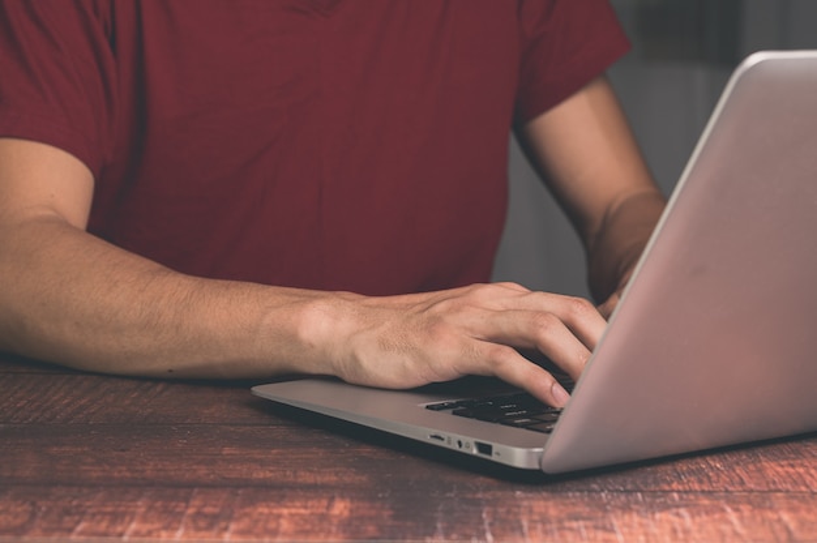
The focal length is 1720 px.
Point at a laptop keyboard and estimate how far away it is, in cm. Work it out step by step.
Pixel: (504, 410)
Edges: (427, 405), (557, 417)
Apparent span = sqrt((557 - 427)^2 + (417 - 405)^2) = 131 px
Physical span ≈ 9.0 cm
Depth = focal length * physical span / apparent span = 1720 * 9.0 / 131 = 118.2 cm
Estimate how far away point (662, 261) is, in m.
1.017
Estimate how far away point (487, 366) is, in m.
1.216
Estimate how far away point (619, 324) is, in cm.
102.5
